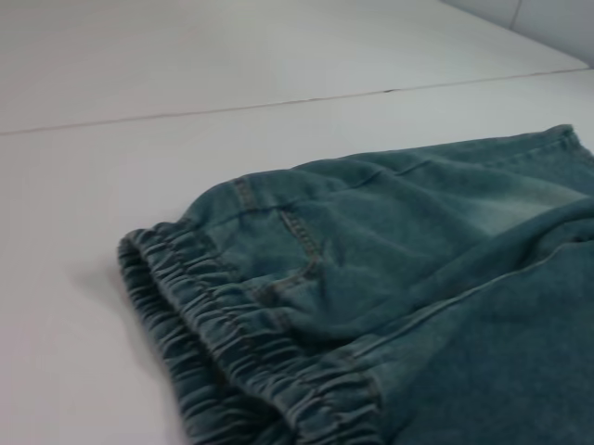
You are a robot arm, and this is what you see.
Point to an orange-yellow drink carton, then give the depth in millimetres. I can't find the orange-yellow drink carton in this picture.
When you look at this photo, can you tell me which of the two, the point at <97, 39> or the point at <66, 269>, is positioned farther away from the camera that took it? The point at <97, 39>.
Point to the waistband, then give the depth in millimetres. <233, 372>, 250 millimetres
